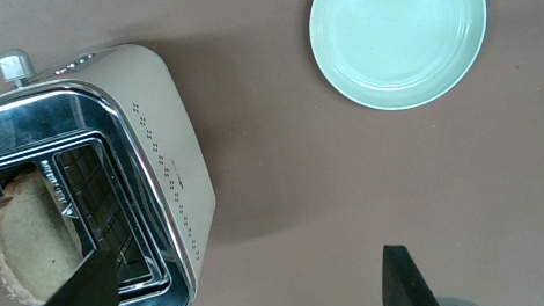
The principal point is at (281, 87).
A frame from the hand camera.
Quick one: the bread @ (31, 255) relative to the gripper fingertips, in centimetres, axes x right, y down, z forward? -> [-19.1, 7.4, 19.5]
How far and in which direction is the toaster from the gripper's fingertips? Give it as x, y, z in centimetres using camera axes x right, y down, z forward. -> [-13.4, -3.5, 19.0]
